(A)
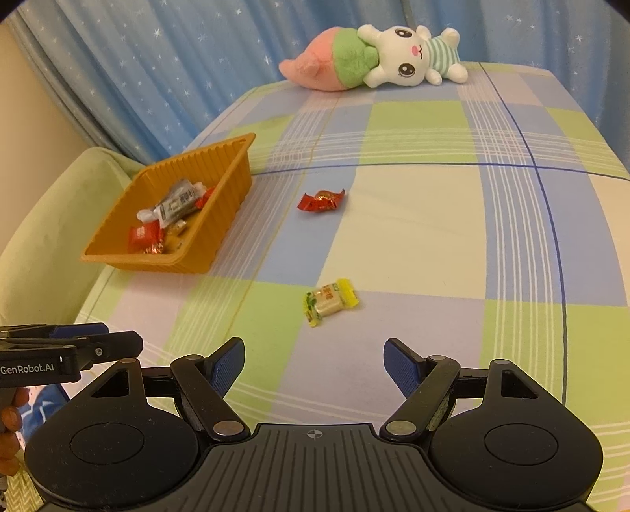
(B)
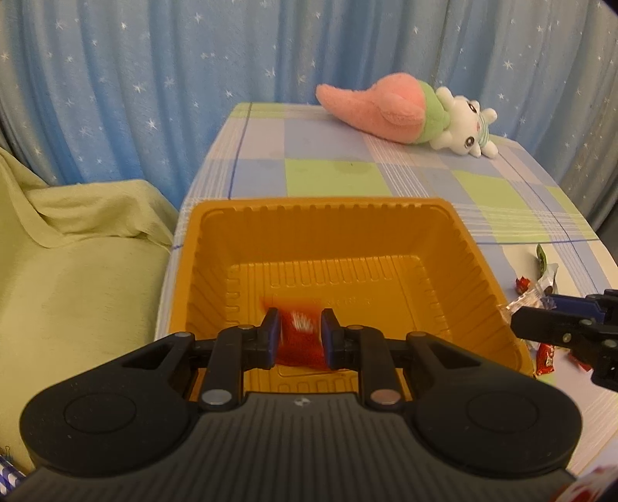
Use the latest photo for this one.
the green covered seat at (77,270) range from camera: 25.7 inches
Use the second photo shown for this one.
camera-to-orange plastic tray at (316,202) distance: 10.9 inches
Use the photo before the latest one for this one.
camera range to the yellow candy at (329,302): 9.5 inches
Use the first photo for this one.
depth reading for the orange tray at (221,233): 13.4 inches
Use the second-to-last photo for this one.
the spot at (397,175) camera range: 12.4 inches
